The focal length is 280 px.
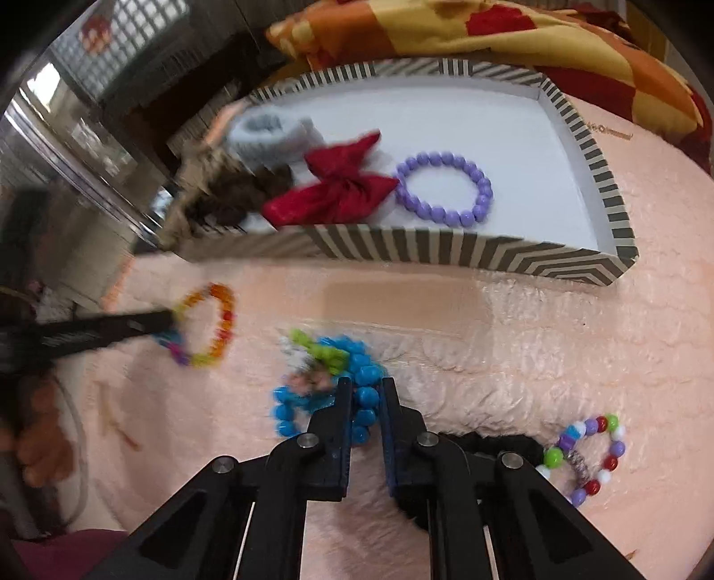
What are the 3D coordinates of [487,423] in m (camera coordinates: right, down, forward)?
(0.061, 0.051, 0.114)

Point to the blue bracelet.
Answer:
(363,377)

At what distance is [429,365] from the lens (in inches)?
5.14

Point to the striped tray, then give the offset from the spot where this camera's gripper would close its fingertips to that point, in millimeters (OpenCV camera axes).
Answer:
(468, 254), offset (53, -67, -2)

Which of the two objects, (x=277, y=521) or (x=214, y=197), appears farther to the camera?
(x=214, y=197)

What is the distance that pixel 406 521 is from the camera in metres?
0.105

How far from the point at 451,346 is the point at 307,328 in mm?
78

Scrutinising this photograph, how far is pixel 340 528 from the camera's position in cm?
11.0

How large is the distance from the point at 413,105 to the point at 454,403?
0.832ft

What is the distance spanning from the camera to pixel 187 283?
0.628 feet

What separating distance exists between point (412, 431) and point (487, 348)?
0.068 meters

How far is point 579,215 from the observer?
0.132 metres

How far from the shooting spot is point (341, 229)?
0.418ft

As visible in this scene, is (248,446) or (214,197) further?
(214,197)

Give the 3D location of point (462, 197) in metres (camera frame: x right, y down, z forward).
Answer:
(0.066, -0.076, 0.156)

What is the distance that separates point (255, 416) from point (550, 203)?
22.8 cm

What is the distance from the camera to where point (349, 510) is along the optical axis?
11.3 cm

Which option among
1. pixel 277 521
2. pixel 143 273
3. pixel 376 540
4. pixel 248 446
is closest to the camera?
pixel 277 521

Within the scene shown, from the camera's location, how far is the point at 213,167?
187 millimetres
